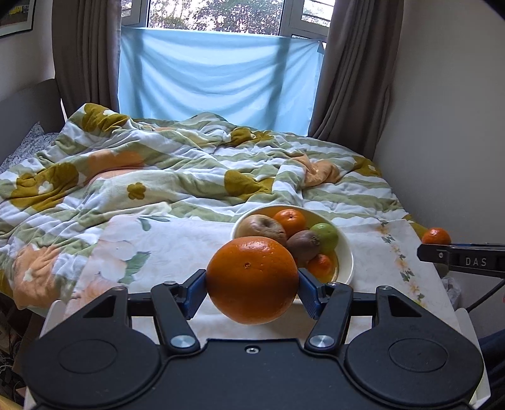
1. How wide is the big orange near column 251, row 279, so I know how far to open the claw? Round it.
Roughly 5 centimeters.
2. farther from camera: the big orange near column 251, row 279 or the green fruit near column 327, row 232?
The green fruit.
